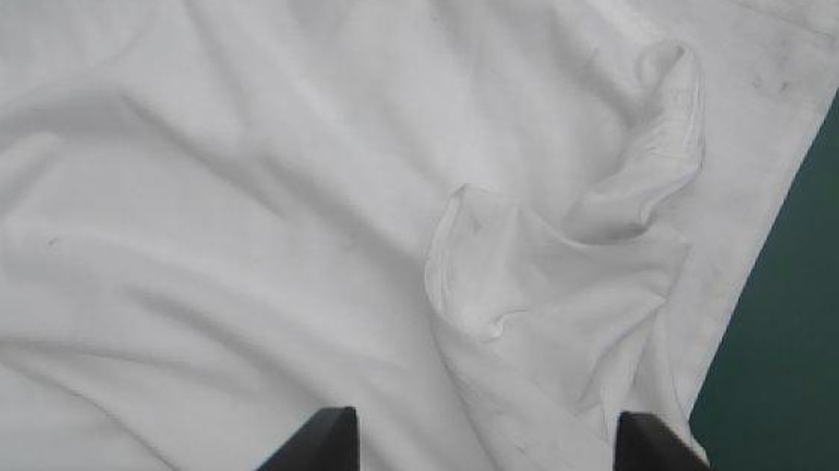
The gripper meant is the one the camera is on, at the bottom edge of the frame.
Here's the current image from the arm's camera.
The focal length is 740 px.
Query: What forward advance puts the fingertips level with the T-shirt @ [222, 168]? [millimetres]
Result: I'd say 212 millimetres.
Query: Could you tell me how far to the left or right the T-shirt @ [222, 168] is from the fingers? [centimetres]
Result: Maybe 11 centimetres left.
